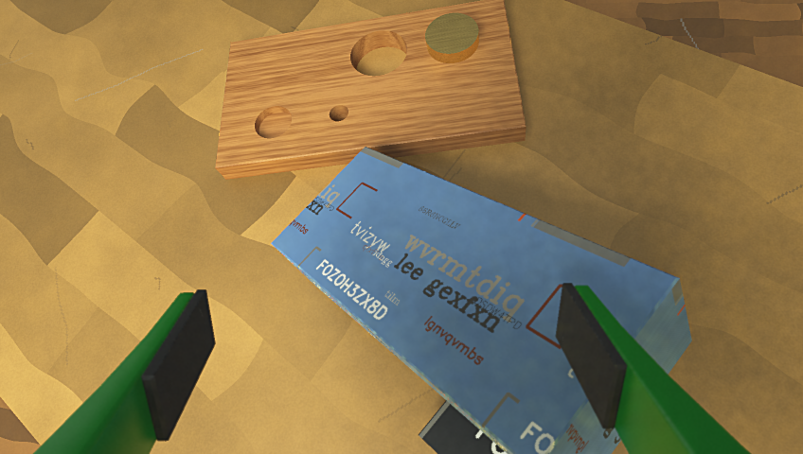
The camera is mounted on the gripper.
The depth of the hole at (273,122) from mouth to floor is 0.005m.
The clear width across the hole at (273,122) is 0.018m.
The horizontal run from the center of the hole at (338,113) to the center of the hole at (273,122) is 0.031m.
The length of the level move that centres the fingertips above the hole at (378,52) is 0.149m.
